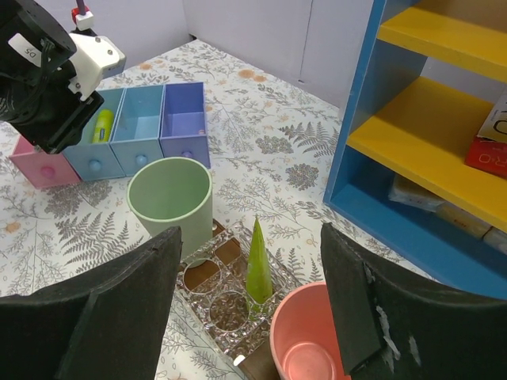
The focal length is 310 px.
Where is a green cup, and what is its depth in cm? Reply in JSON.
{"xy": [169, 191], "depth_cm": 37.6}
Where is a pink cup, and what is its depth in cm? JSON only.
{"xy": [303, 342], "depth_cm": 33.8}
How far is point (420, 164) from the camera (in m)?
0.355
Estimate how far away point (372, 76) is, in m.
0.338
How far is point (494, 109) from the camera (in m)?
0.347
